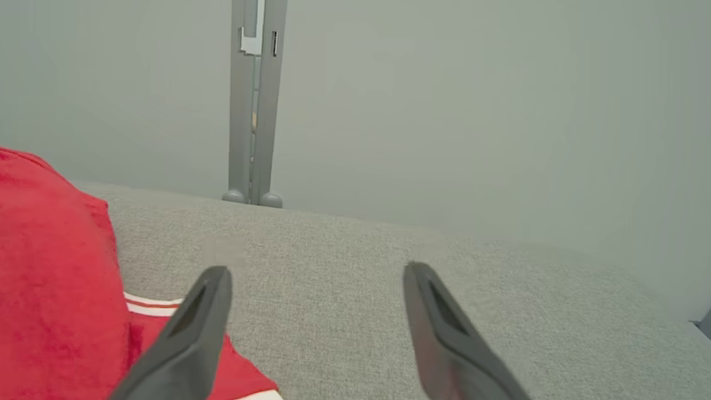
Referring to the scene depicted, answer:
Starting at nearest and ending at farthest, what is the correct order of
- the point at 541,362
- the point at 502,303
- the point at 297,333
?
the point at 297,333, the point at 541,362, the point at 502,303

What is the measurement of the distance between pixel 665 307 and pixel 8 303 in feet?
1.701

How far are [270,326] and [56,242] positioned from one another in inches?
5.47

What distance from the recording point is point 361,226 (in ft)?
1.458

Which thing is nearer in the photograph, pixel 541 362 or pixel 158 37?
pixel 541 362

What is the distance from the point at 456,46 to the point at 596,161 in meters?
0.313

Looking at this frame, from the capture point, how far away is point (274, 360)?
251mm

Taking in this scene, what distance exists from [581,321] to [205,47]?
1.992 feet

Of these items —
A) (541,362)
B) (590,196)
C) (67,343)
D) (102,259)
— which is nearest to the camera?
(67,343)

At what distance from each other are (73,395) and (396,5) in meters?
0.641

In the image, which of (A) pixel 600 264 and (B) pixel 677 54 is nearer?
(A) pixel 600 264

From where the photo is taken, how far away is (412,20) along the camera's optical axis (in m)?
0.680

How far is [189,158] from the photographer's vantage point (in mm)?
738

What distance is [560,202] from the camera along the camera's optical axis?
0.815 metres

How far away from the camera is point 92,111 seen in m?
0.691

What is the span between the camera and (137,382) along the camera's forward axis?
0.067 m

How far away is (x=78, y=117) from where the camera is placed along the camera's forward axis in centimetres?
69.2

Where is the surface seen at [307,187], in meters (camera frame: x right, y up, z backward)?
(-0.086, 0.022, -0.781)

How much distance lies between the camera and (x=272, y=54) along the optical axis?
0.684 metres

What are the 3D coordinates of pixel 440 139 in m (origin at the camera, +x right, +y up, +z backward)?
(0.136, 0.097, -0.755)

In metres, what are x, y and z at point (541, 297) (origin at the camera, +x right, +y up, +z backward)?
(0.155, -0.083, -0.384)

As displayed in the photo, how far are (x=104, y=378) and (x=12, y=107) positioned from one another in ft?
2.340
